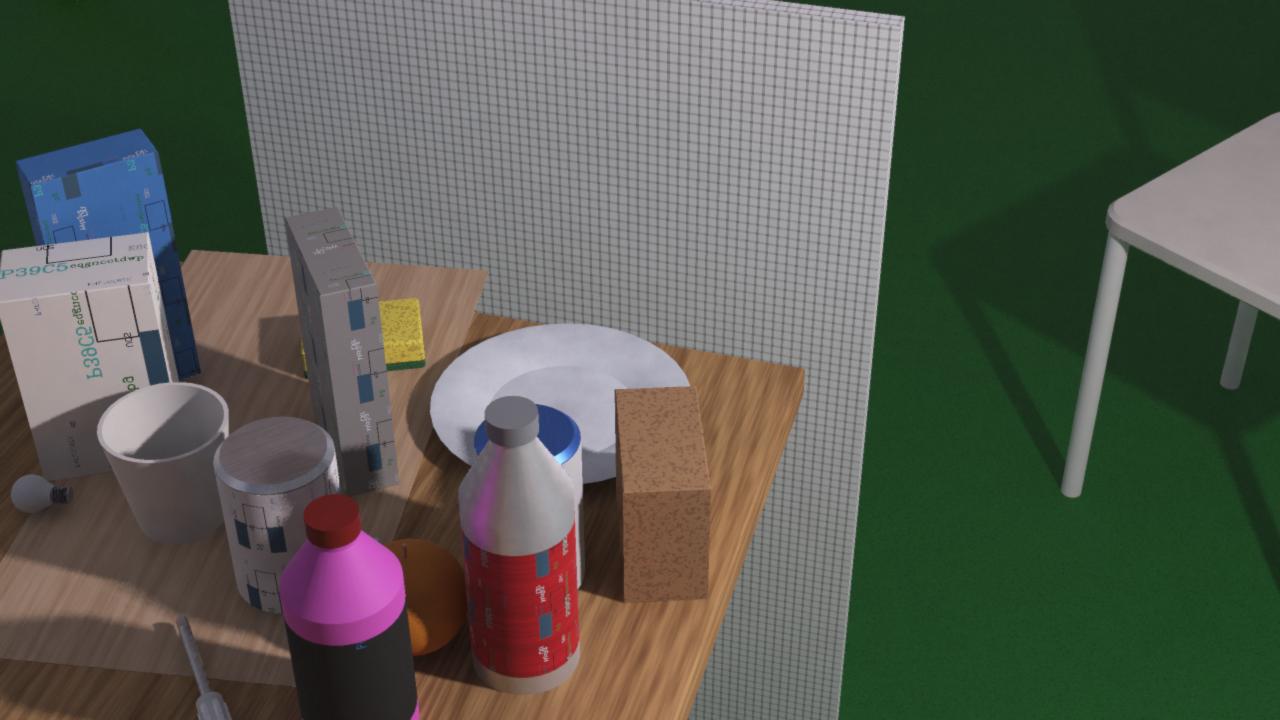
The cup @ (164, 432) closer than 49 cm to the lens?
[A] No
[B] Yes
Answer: A
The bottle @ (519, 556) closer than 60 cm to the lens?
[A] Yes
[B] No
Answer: B
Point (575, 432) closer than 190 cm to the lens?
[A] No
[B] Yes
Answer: B
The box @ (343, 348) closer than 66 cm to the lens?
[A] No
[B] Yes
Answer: A
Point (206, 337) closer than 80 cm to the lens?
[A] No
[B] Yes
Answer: A
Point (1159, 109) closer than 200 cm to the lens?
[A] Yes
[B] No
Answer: B
